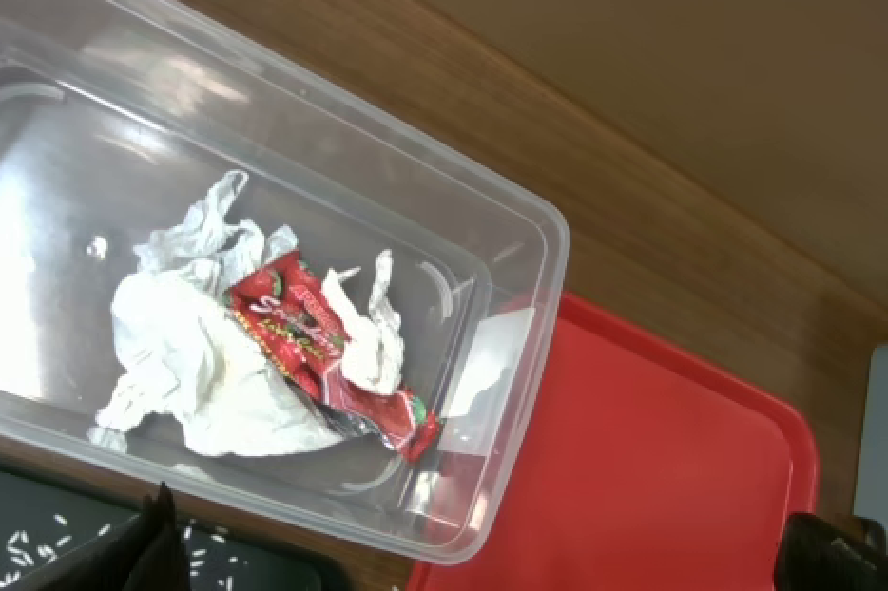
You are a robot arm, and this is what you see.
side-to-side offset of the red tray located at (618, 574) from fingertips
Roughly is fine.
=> About 9cm right, I think.
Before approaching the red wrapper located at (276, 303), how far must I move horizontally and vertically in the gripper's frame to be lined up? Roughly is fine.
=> You'd move 11cm left and 6cm down.
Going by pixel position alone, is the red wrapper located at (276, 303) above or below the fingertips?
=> The red wrapper located at (276, 303) appears above the fingertips in the frame.
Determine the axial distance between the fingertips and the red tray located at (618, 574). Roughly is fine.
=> Looks like 23cm.
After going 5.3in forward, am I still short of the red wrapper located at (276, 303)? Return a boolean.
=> True
